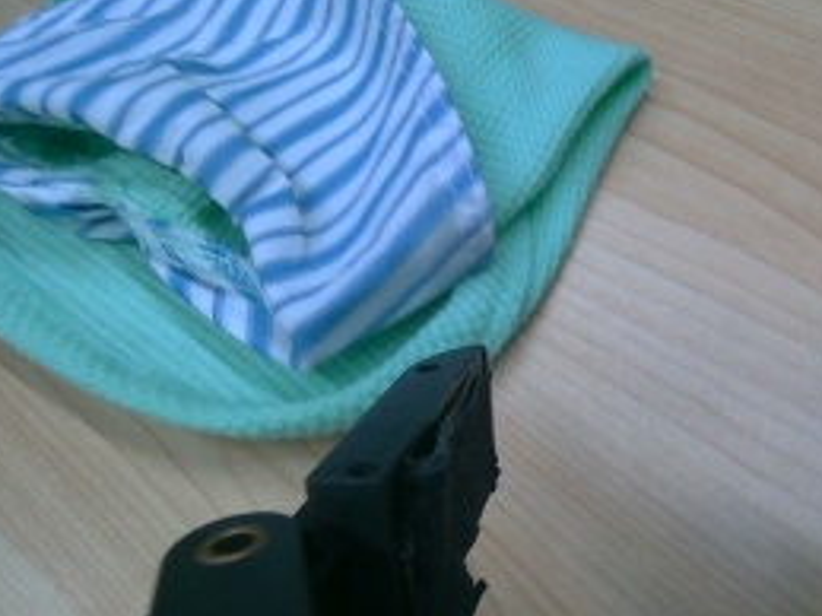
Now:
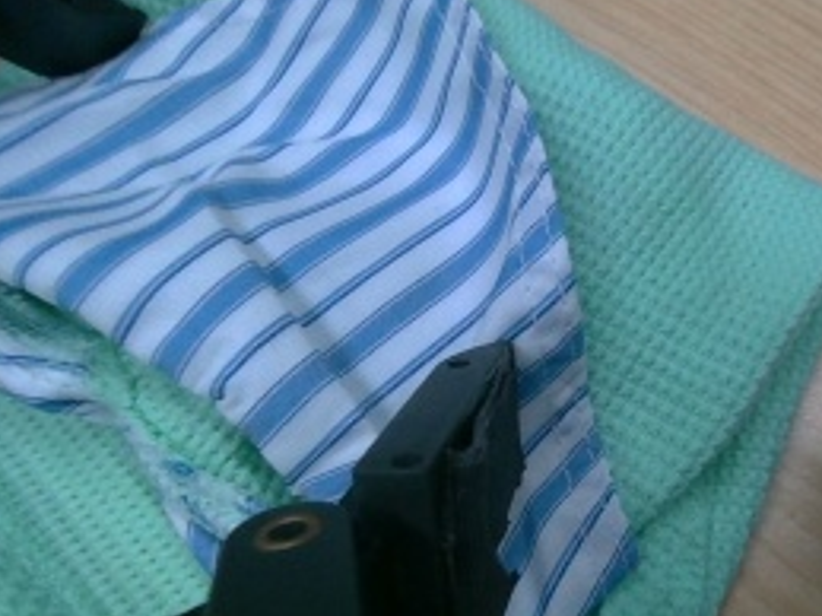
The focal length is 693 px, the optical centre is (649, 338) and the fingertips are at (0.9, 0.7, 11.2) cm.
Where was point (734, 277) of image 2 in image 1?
[541, 90]
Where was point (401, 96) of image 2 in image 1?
[302, 9]
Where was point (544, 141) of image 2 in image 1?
[411, 26]
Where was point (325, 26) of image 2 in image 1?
out of view
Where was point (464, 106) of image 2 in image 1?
[344, 5]
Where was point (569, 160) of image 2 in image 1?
[424, 30]
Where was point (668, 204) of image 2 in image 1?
[490, 48]
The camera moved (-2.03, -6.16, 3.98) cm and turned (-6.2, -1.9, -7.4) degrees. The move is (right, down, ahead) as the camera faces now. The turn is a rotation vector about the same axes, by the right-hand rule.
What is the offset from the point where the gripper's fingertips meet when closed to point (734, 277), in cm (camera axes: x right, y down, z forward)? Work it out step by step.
Match in image 1: (541, 90)
Lens distortion: small
Corrected for the turn = (541, 90) rotated by (6.2, 1.9, 7.4) degrees = (599, -8)
Disparity in y = -8 - 277 = -285 px
Pixels from centre = -8 - 338 = -346 px
Depth = (focal length * move down - pixels from centre * move ahead) / disparity = (693 * (-6.16) - (-346) * 3.98) / (-285) = (-4268.88 - (-1377.08)) / (-285) = -2891.8 / (-285) = 10.1 cm
Right of the camera = (x - centre x) * depth / focal length = (734 - 649) * 10.1 / 693 = 1.2 cm
Down from the camera = (y - centre y) * depth / focal length = (277 - 338) * 10.1 / 693 = -0.9 cm
From the fingertips = (right, down, depth) - fingertips = (1.2, -0.9, 10.1) - (0.9, 0.7, 11.2) = (0.3, -1.6, -1.1) cm
Would closing now pinch that exact spot? no
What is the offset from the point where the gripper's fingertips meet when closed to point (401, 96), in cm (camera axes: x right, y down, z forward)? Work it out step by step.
Match in image 1: (302, 9)
Lens distortion: small
Corrected for the turn = (302, 9) rotated by (6.2, 1.9, 7.4) degrees = (361, -126)
Disparity in y = -126 - 96 = -222 px
Pixels from centre = -126 - 338 = -464 px
Depth = (focal length * move down - pixels from centre * move ahead) / disparity = (693 * (-6.16) - (-464) * 3.98) / (-222) = (-4268.88 - (-1846.72)) / (-222) = -2422.16 / (-222) = 10.9 cm
Right of the camera = (x - centre x) * depth / focal length = (401 - 649) * 10.9 / 693 = -3.9 cm
Down from the camera = (y - centre y) * depth / focal length = (96 - 338) * 10.9 / 693 = -3.8 cm
From the fingertips = (right, down, depth) - fingertips = (-3.9, -3.8, 10.9) - (0.9, 0.7, 11.2) = (-4.8, -4.5, -0.3) cm
Would closing now pinch that exact spot? no
